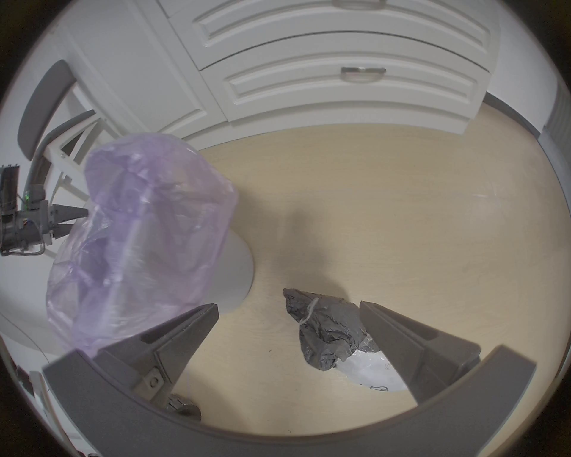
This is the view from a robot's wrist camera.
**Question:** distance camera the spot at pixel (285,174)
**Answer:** 37.2 cm

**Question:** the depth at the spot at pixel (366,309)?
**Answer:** 8.2 cm

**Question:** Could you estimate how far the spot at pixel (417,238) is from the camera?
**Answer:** 23.7 cm

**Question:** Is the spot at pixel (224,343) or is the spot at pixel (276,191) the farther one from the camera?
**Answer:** the spot at pixel (276,191)

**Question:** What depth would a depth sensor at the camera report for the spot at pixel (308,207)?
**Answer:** 31.9 cm

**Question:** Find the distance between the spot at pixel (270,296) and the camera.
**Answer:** 26.9 cm

